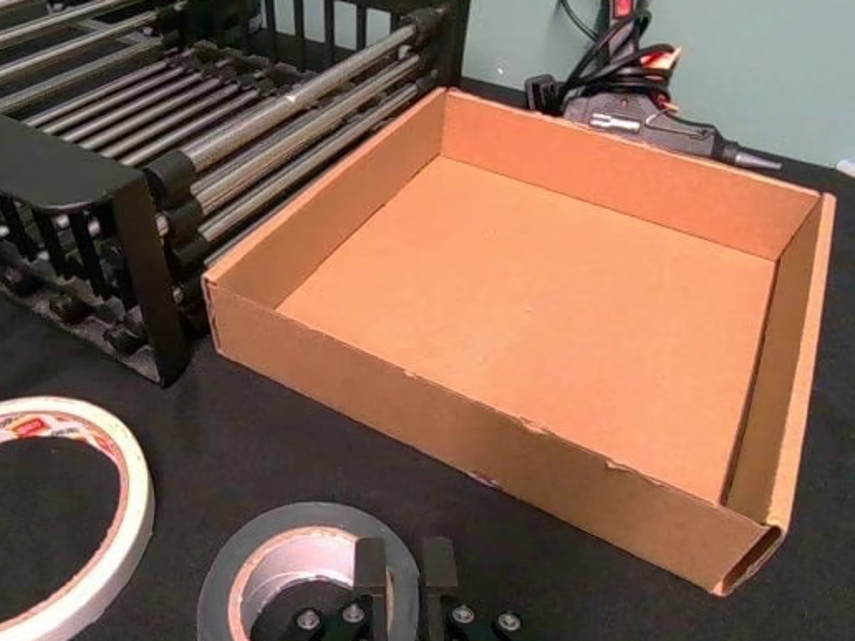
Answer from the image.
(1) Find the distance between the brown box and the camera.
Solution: About 28.9 cm.
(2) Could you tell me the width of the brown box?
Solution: About 20.3 cm.
